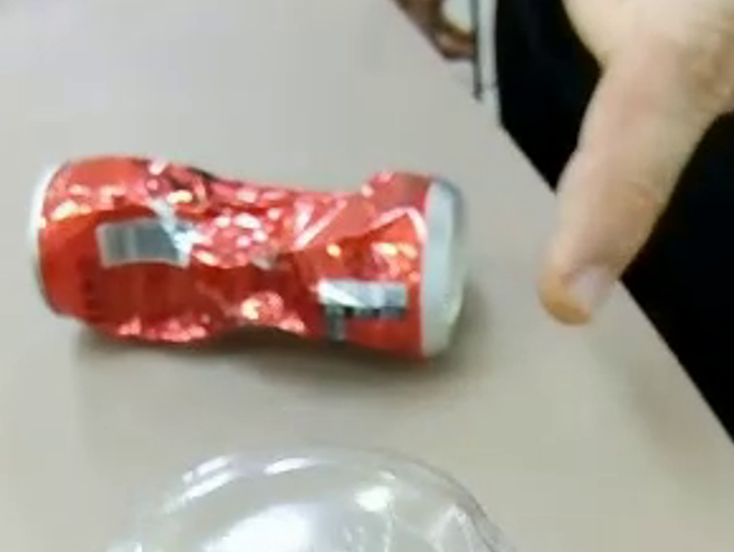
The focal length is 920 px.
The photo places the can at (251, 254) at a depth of 25.8 cm.
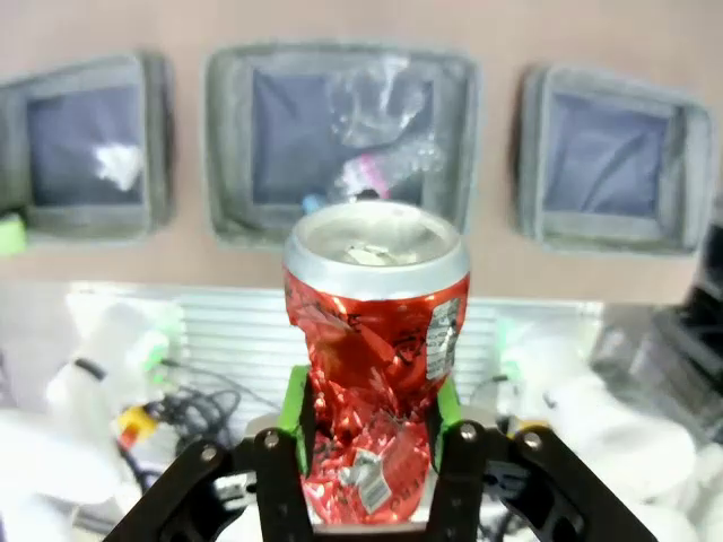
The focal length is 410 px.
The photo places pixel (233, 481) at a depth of 9.6 cm.
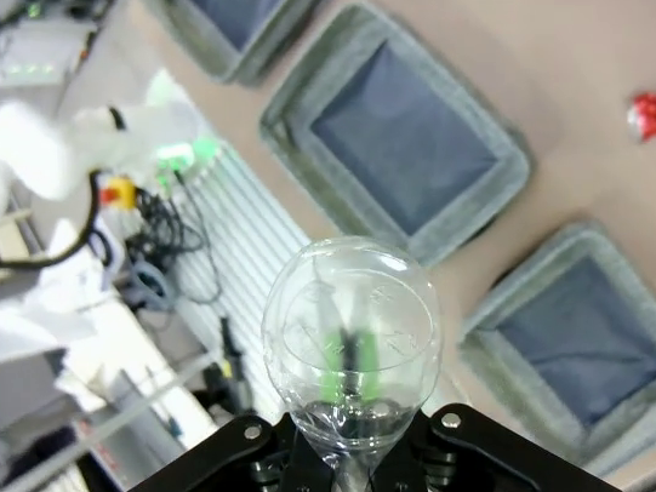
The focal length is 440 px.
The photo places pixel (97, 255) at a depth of 103.1 cm.
